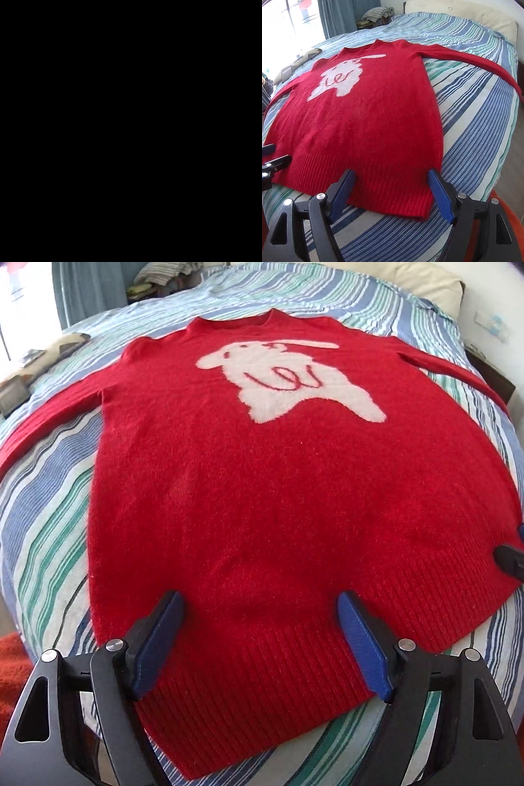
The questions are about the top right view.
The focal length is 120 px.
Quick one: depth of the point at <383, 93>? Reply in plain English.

Estimated at 17.0 cm.

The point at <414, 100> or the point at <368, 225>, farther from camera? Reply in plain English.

My answer is the point at <414, 100>.

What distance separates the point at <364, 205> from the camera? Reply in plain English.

Around 9.1 cm.

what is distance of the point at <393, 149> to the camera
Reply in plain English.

It's about 11.6 cm away.

